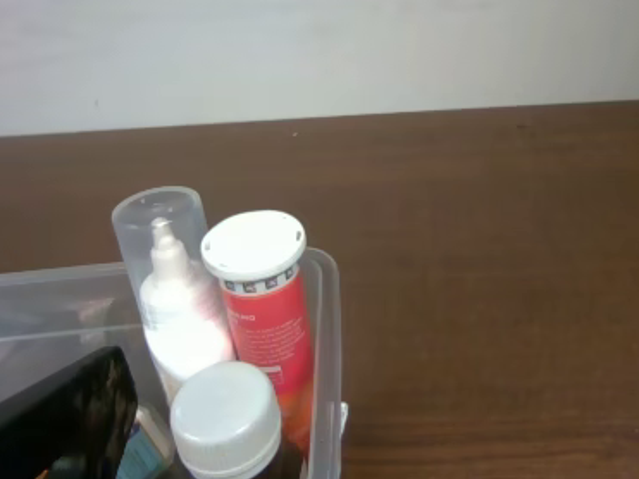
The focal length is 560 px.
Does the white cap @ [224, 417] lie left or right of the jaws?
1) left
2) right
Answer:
1
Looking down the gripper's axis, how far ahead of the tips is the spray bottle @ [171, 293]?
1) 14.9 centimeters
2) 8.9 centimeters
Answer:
2
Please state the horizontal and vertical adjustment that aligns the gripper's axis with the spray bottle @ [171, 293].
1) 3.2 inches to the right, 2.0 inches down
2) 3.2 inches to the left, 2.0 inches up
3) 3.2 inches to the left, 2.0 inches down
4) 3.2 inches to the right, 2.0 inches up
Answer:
3
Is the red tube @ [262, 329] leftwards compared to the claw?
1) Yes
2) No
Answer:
1
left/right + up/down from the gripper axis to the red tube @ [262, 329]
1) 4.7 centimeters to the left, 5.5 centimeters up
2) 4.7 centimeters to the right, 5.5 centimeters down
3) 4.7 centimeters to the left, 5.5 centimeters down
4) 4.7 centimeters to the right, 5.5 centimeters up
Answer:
3
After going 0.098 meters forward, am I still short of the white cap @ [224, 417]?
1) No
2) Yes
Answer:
1
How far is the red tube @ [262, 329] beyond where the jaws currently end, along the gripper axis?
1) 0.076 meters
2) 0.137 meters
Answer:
1
